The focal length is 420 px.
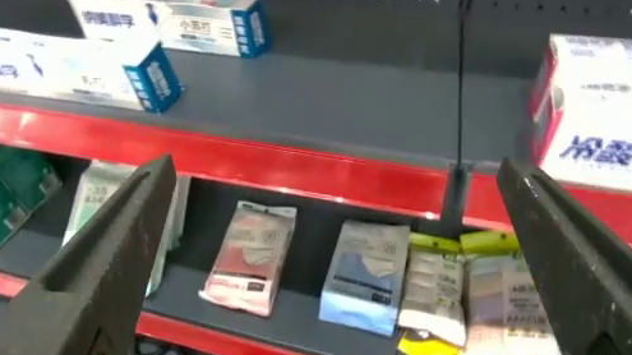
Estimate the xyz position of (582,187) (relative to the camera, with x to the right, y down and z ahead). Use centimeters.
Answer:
(18.4, 0.7, 29.6)

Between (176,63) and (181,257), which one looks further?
(181,257)

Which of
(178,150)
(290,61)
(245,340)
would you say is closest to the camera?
(178,150)

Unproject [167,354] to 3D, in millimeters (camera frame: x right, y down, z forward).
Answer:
(-349, 418, 983)

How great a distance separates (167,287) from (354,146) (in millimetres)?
524

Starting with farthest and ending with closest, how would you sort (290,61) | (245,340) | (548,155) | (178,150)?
(245,340) → (290,61) → (178,150) → (548,155)

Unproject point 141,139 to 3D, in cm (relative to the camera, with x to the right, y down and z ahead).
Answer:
(-15.2, -3.3, 36.4)

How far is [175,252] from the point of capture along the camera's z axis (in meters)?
0.778

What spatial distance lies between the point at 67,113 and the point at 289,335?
0.447 m

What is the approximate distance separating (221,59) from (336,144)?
0.192m

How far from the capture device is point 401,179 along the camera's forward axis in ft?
1.053

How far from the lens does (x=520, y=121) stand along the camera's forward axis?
1.163 ft

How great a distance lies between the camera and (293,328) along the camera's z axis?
25.89 inches

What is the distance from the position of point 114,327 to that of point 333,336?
23.87 inches

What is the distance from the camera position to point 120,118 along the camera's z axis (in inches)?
14.42

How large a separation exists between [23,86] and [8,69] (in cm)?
1.8

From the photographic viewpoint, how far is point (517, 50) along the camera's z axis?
455 millimetres

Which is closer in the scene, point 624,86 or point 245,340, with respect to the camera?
point 624,86

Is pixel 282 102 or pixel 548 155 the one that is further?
pixel 282 102

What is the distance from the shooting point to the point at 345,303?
0.648 meters

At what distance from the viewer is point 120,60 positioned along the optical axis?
33.4cm

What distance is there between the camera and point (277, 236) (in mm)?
752

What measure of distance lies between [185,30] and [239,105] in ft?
0.444
